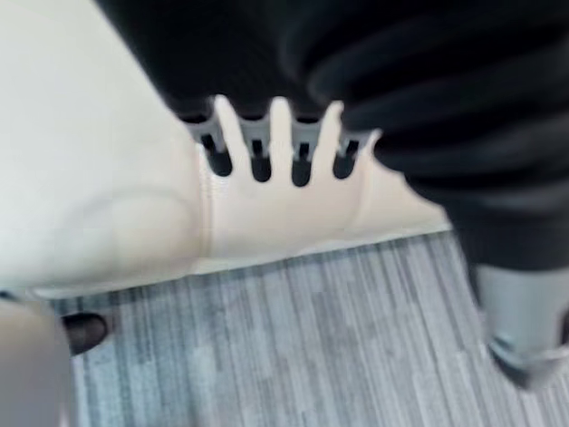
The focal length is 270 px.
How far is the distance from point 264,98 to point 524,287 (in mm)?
120

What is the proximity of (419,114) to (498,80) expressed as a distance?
1.6 centimetres

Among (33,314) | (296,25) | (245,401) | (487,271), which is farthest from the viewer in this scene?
(245,401)

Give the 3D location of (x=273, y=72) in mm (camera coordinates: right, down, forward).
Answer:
(-3, -35, 69)

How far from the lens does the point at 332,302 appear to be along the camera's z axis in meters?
0.703

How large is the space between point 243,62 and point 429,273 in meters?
0.953

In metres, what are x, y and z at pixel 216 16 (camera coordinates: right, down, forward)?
(-0.015, -0.045, 0.065)

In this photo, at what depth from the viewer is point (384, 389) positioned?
27.25 inches

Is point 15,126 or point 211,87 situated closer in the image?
point 211,87

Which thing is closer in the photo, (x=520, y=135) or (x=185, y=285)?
(x=520, y=135)

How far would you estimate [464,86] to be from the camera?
2.13 inches

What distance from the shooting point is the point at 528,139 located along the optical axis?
6.1 cm

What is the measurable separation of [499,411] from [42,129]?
124.6 centimetres

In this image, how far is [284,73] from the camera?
0.068 meters

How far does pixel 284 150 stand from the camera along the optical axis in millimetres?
266

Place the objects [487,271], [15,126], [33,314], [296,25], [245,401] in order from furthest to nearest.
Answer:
[245,401] > [33,314] > [15,126] > [487,271] > [296,25]

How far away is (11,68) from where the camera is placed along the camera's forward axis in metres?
0.188

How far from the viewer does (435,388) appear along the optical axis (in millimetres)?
748

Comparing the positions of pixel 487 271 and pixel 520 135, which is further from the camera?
pixel 487 271

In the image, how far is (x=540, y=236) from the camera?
71 mm

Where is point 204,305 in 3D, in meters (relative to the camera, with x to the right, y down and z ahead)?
(-0.169, 0.196, 0.579)

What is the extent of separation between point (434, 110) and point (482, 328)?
1.108 metres

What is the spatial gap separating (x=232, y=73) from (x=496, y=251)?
9.2 cm
